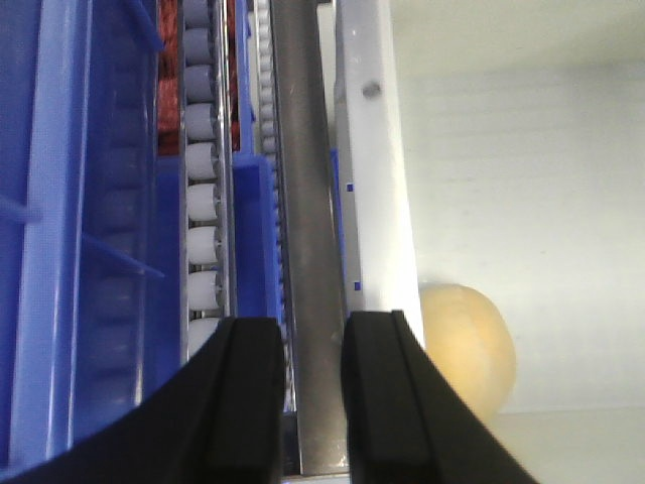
> What margin of depth does the point at (599, 44) have over the point at (194, 445)?
29.8 centimetres.
> What margin of depth does the point at (609, 81) have over the point at (90, 55)?
9.5 centimetres.
> What margin of depth does the point at (204, 37) have over the point at (327, 373)?
9.0 centimetres.
> How far would I have to move to get from the point at (327, 373) to the point at (609, 81) in a straight line?
30.8 centimetres.
> Give me the depth of the point at (532, 38).
35.5 centimetres.
